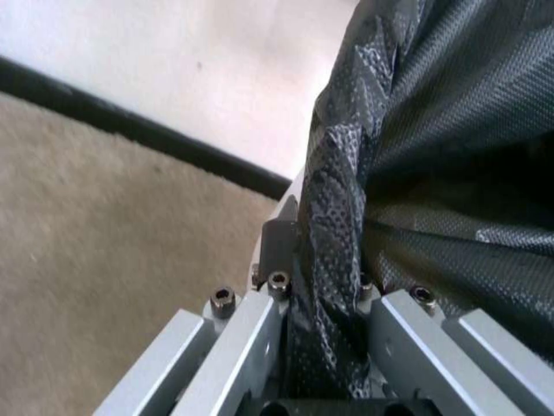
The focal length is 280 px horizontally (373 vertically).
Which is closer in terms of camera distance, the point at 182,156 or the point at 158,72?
the point at 158,72

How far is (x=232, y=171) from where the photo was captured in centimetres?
55.5

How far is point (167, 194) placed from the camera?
504 millimetres

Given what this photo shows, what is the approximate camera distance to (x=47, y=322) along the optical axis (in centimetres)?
35.9

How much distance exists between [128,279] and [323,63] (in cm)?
37.8

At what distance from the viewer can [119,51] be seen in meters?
0.404

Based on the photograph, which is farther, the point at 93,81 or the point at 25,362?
the point at 93,81

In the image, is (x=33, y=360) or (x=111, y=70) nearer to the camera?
(x=33, y=360)

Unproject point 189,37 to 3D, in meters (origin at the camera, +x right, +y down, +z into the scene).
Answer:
(-0.121, -0.175, 0.387)

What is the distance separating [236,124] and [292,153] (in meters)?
0.112

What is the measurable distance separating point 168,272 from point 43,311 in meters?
0.160

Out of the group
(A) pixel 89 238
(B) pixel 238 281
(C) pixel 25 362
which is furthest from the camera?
(B) pixel 238 281

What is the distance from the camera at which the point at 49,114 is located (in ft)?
1.514

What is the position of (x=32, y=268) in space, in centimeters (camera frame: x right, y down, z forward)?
(-32.9, 6.3, 37.3)

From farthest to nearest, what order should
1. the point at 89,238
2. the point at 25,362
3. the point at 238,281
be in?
the point at 238,281 → the point at 89,238 → the point at 25,362

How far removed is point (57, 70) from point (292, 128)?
0.372 metres

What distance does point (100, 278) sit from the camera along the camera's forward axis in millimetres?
408

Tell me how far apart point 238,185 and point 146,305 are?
0.798 ft

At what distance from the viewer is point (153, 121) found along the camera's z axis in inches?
19.16

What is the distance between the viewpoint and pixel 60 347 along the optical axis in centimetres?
35.6

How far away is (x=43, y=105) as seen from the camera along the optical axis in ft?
1.500

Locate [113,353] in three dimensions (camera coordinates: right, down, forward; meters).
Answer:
(-0.223, 0.151, 0.381)

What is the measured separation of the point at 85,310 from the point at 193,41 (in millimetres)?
317
